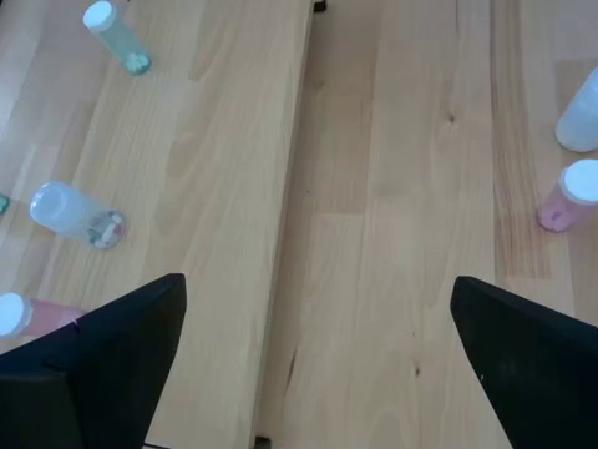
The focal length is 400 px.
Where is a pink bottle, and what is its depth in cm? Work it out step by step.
Pixel: (587, 186)
Opposite edges: (560, 175), (588, 213)
Apparent span = √((588 - 560)² + (213 - 175)²) = 47 px
Actual span ≈ 2.9 cm
Depth = focal length × actual span / apparent span = 400 × 2.9 / 47 = 24.7 cm
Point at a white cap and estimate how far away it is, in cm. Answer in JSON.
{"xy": [11, 309], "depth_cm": 25.1}
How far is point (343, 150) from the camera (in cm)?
34.7
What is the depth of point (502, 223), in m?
0.294
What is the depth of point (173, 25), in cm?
38.7
